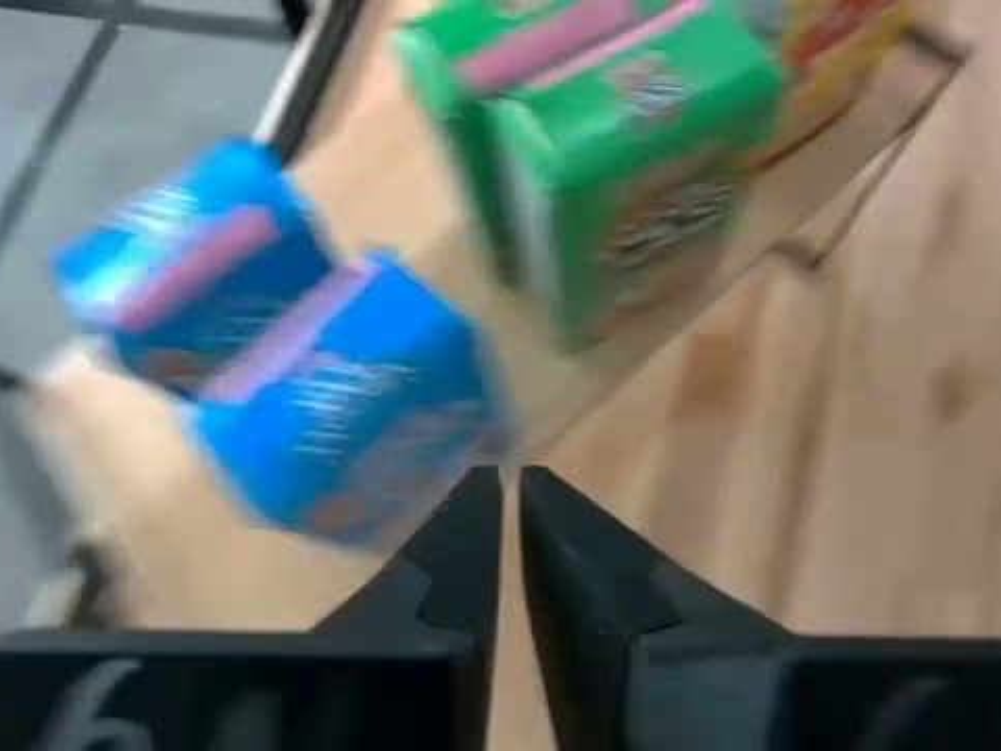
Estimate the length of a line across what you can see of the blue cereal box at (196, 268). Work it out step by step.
True span ≈ 6.9 cm
Endpoints: (103, 337), (297, 194)
Apparent span = √((297 - 103)² + (337 - 194)²) = 241 px
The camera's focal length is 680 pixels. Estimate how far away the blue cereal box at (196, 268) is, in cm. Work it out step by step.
Distance from the camera = focal length · true span / apparent span = 680 · 6.9 / 241 = 19.5 cm
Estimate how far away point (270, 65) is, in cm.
175.0
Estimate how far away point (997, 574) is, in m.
0.366
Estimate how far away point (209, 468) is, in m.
0.308
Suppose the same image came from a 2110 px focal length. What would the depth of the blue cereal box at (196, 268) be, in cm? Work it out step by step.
Distance from the camera = focal length · true span / apparent span = 2110 · 6.9 / 241 = 60.4 cm
